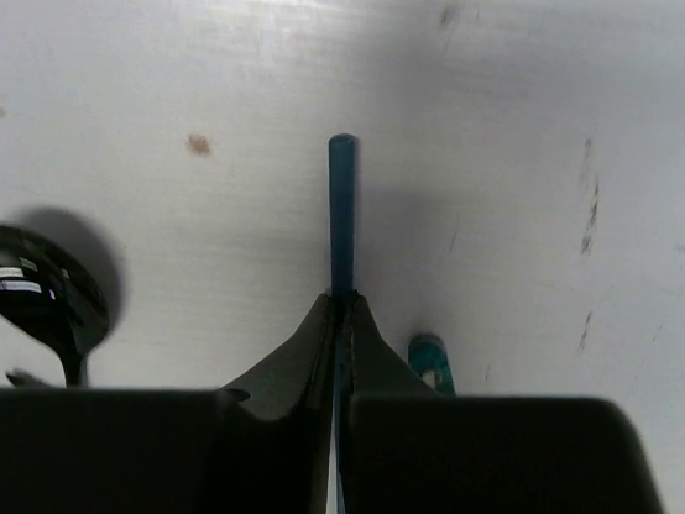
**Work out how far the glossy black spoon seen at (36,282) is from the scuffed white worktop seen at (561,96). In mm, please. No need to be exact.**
The estimated distance from the scuffed white worktop seen at (561,96) to the glossy black spoon seen at (36,282) is 147 millimetres.

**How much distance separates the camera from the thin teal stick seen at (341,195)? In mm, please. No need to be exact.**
Looking through the camera, the thin teal stick seen at (341,195) is about 135 millimetres away.

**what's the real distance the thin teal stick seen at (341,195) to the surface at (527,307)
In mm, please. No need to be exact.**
The thin teal stick seen at (341,195) and the surface at (527,307) sit about 66 millimetres from each other.

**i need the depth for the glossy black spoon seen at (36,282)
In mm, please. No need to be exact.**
In camera coordinates, the glossy black spoon seen at (36,282) has a depth of 132 millimetres.

